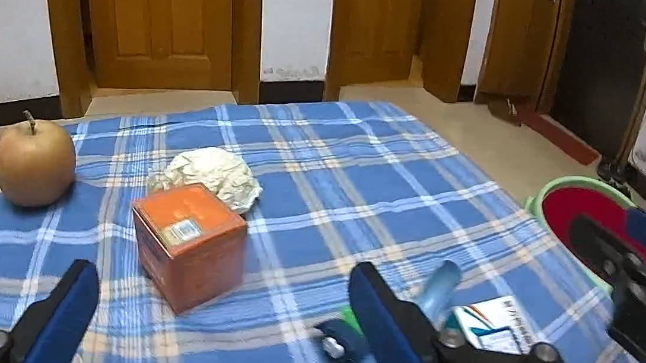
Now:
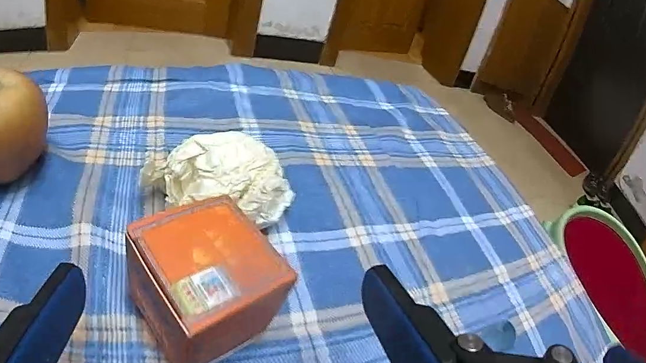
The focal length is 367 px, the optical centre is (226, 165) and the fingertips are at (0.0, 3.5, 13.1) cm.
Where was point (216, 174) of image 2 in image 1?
[198, 176]
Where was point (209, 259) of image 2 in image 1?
[184, 215]
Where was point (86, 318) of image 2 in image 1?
[110, 283]
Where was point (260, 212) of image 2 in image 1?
[233, 201]
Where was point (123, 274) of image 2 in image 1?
[136, 252]
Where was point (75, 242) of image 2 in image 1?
[101, 236]
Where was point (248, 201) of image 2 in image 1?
[223, 193]
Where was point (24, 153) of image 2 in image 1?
[59, 181]
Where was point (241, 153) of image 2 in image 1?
[216, 160]
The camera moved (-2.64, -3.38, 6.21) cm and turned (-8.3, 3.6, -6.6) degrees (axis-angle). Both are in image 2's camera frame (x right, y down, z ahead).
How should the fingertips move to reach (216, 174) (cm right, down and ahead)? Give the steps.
Same point in image 1: (198, 176)
Lens distortion: small
Without the rotation = (198, 176) rotated by (8.3, -3.6, 6.6) degrees = (176, 118)
Parallax in y = 118 − 174 = -56 px
Pixels from centre = 118 − 165 = -47 px
Depth = (focal length × move down − pixels from centre × move ahead) / parallax = (367 × (-3.38) − (-47) × 6.21) / (-56) = (-1240.46 − (-291.87)) / (-56) = -948.59 / (-56) = 16.9 cm
Right of the camera = (x − centre x) × depth / focal length = (216 − 226) × 16.9 / 367 = -0.5 cm
Down from the camera = (y − centre y) × depth / focal length = (174 − 165) × 16.9 / 367 = 0.4 cm
From the fingertips = (right, down, depth) − fingertips = (-0.5, 0.4, 16.9) − (0.0, 3.5, 13.1) = (-0.5, -3.1, 3.8) cm
Would the fingertips close on that exact spot? no
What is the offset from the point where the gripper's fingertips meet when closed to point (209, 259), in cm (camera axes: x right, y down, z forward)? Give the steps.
Same point in image 1: (184, 215)
Lens distortion: small
Without the rotation = (184, 215) rotated by (8.3, -3.6, 6.6) degrees = (158, 155)
Parallax in y = 155 − 259 = -104 px
Pixels from centre = 155 − 165 = -10 px
Depth = (focal length × move down − pixels from centre × move ahead) / parallax = (367 × (-3.38) − (-10) × 6.21) / (-104) = (-1240.46 − (-62.1)) / (-104) = -1178.36 / (-104) = 11.3 cm
Right of the camera = (x − centre x) × depth / focal length = (209 − 226) × 11.3 / 367 = -0.5 cm
Down from the camera = (y − centre y) × depth / focal length = (259 − 165) × 11.3 / 367 = 2.9 cm
From the fingertips = (right, down, depth) − fingertips = (-0.5, 2.9, 11.3) − (0.0, 3.5, 13.1) = (-0.5, -0.6, -1.8) cm
Would the fingertips close on that exact spot? yes
